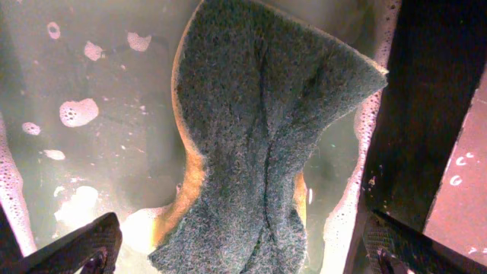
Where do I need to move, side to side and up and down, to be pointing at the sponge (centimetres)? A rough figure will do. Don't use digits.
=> one centimetre to the right / five centimetres up
